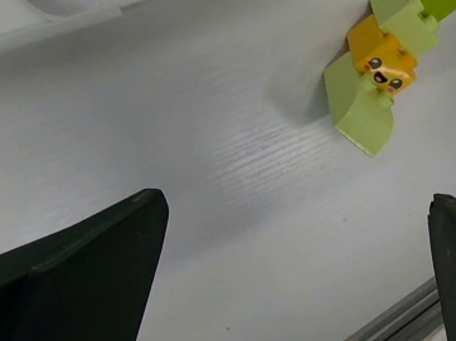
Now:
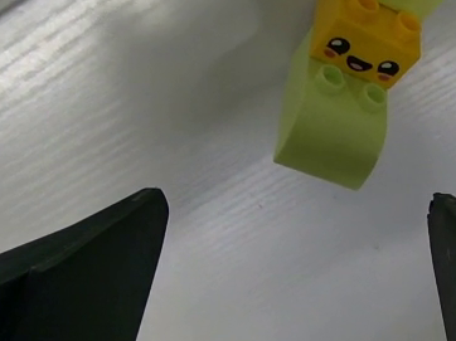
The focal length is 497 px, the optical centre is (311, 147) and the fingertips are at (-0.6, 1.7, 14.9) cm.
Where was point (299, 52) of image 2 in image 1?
[334, 65]
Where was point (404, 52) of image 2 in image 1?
[407, 76]
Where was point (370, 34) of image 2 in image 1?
[393, 61]
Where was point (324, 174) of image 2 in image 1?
[359, 140]
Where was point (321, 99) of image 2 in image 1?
[364, 93]
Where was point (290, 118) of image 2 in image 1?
[344, 101]
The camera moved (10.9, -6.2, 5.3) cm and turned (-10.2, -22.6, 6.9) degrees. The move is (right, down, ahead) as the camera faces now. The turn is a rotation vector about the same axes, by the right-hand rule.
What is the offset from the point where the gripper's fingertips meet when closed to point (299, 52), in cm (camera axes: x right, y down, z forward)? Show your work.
Match in image 1: (334, 65)
Lens distortion: small
Without the rotation = (334, 65) rotated by (10.2, 22.6, -6.9) degrees = (534, -60)
Parallax in x = 534 − 299 = 235 px
Pixels from centre = 534 − 311 = 223 px
Depth = (focal length × move right − pixels from centre × move ahead) ÷ parallax = (497 × 10.9 − 223 × 5.3) ÷ 235 = (5417.3 − 1181.9) ÷ 235 = 4235.4 ÷ 235 = 18.0 cm
Right of the camera = (x − centre x) × depth ÷ focal length = (299 − 311) × 18.0 ÷ 497 = -0.4 cm
Down from the camera = (y − centre y) × depth ÷ focal length = (52 − 147) × 18.0 ÷ 497 = -3.4 cm
Offset = (right, down, depth) − fingertips = (-0.4, -3.4, 18.0) − (-0.6, 1.7, 14.9) = (0.2, -5.1, 3.1) cm
Is that point where the fingertips would close? no
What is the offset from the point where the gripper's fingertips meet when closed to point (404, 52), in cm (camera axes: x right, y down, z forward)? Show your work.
Match in image 1: (407, 76)
Lens distortion: small
Without the rotation = (407, 76) rotated by (10.2, 22.6, -6.9) degrees = (633, -68)
Parallax in x = 633 − 404 = 229 px
Pixels from centre = 633 − 311 = 322 px
Depth = (focal length × move right − pixels from centre × move ahead) ÷ parallax = (497 × 10.9 − 322 × 5.3) ÷ 229 = (5417.3 − 1706.6) ÷ 229 = 3710.7 ÷ 229 = 16.2 cm
Right of the camera = (x − centre x) × depth ÷ focal length = (404 − 311) × 16.2 ÷ 497 = 3.0 cm
Down from the camera = (y − centre y) × depth ÷ focal length = (52 − 147) × 16.2 ÷ 497 = -3.1 cm
Offset = (right, down, depth) − fingertips = (3.0, -3.1, 16.2) − (-0.6, 1.7, 14.9) = (3.6, -4.8, 1.3) cm
Is that point where the fingertips would close? no
